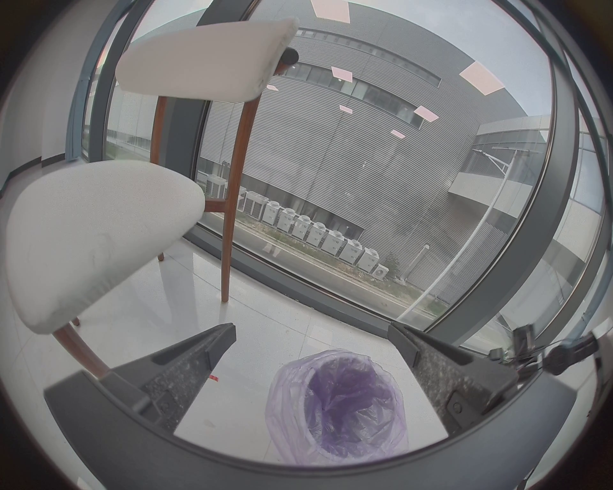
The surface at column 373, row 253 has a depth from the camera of 61.9 centimetres.
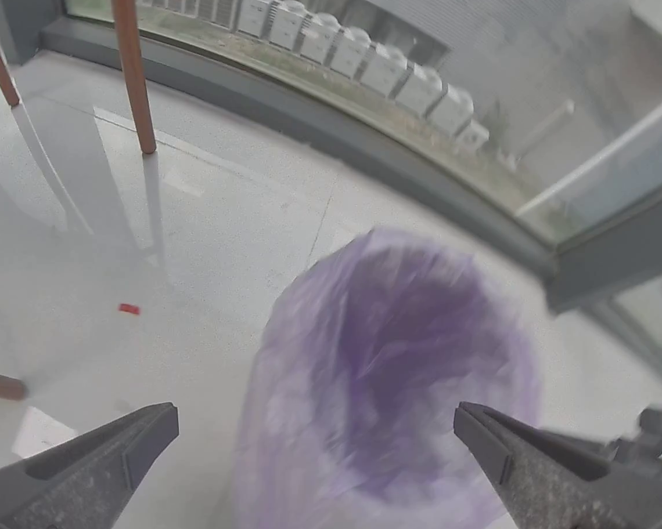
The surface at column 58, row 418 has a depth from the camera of 26.3 centimetres.
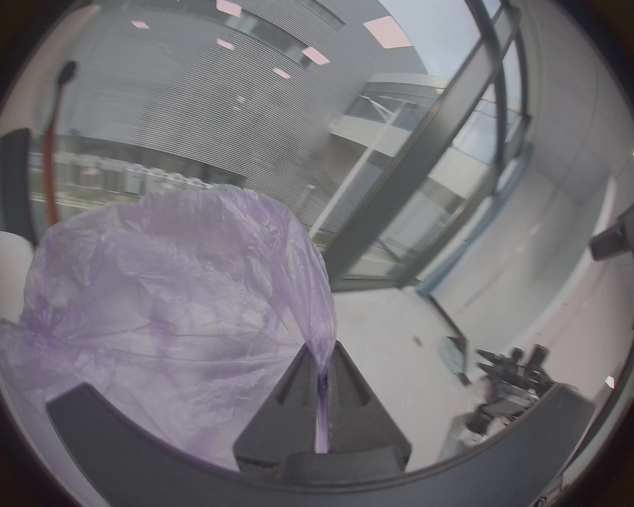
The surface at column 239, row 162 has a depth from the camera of 46.8 centimetres.
